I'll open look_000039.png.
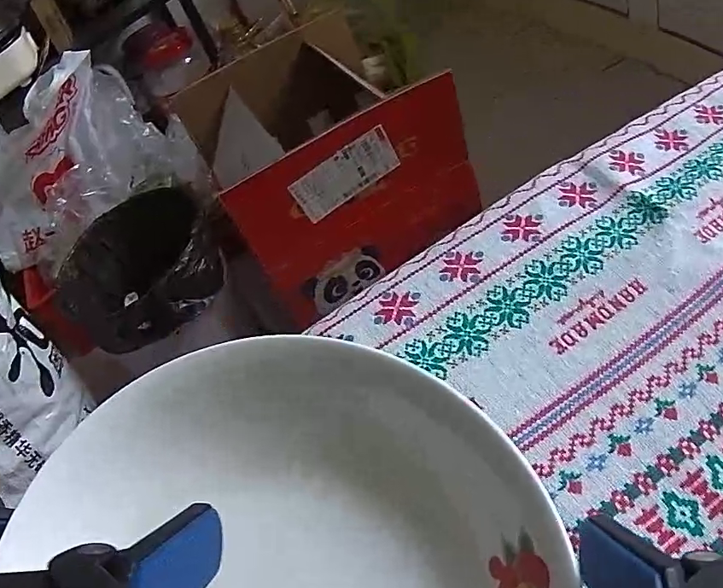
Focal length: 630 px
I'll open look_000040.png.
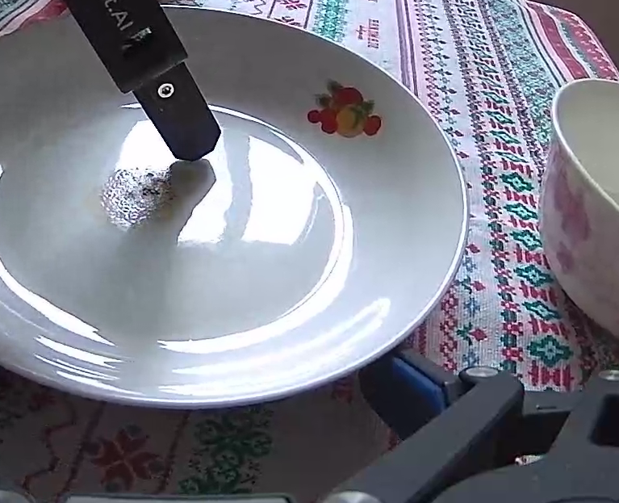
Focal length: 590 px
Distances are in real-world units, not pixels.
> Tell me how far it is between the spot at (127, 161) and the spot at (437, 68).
approx. 18.6cm
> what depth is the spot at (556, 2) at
approx. 94.7cm
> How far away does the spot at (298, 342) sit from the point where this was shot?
approx. 15.2cm
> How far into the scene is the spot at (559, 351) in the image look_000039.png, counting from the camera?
approx. 20.1cm
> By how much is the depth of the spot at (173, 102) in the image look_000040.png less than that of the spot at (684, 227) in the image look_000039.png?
4.8cm
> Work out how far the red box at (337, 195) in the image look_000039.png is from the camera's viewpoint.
approx. 75.9cm
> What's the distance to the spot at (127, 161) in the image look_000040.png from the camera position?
approx. 20.3cm
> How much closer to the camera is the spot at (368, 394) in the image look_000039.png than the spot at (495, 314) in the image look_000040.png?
3.1cm
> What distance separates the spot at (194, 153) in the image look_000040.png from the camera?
approx. 18.6cm
